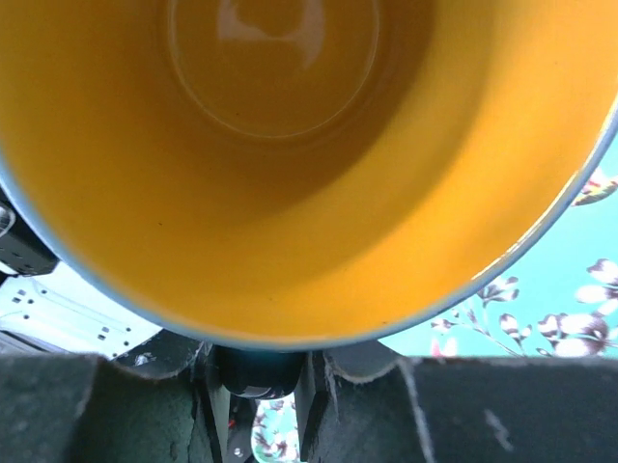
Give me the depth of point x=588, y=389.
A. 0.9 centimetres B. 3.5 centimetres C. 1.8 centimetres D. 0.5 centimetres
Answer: B. 3.5 centimetres
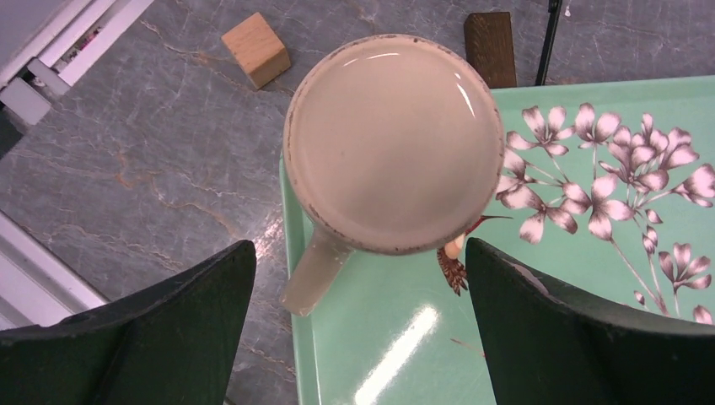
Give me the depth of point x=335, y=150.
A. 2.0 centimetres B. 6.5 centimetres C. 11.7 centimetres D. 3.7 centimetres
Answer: C. 11.7 centimetres
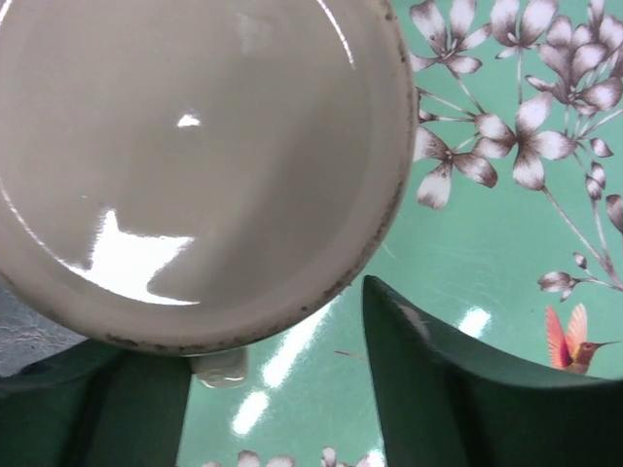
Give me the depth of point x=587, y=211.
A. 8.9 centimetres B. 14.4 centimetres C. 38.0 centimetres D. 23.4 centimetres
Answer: D. 23.4 centimetres
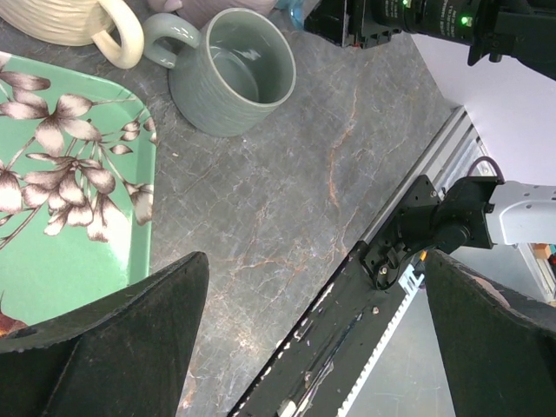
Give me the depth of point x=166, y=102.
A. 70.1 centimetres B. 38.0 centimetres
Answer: B. 38.0 centimetres
